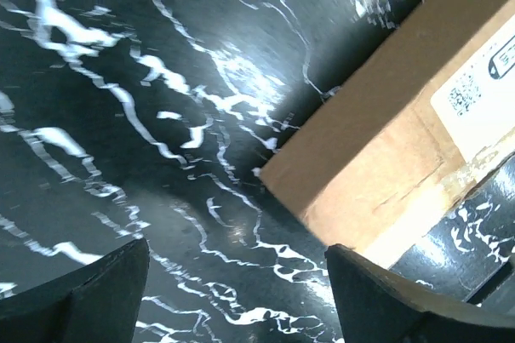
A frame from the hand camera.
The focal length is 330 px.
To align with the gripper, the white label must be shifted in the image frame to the left.
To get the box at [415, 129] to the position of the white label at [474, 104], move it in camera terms 3cm right, 1cm up and 0cm forward.
